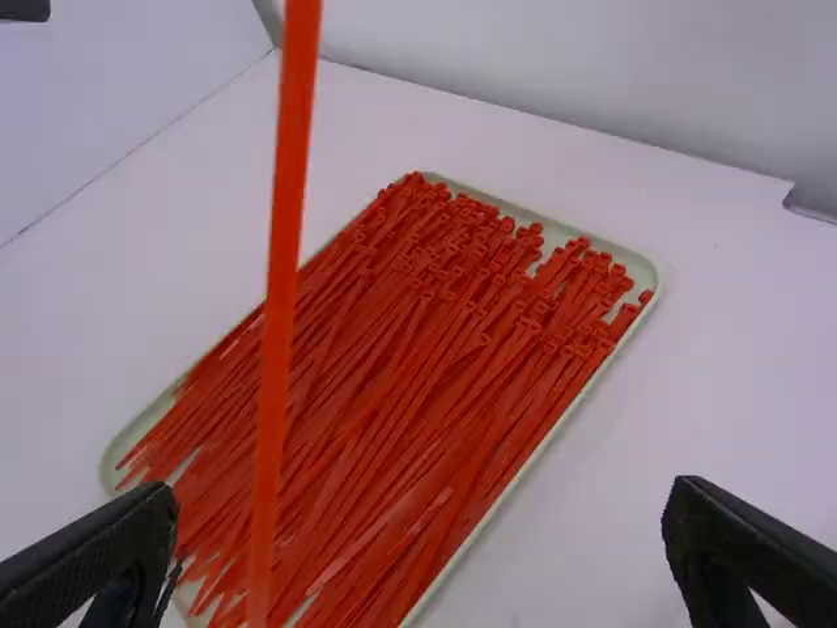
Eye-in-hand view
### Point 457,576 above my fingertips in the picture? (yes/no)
No

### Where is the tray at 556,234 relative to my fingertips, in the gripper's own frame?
0.107 m right, 0.045 m down and 0.330 m forward

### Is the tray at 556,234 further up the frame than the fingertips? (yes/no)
Yes

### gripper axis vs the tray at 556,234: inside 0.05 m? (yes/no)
No

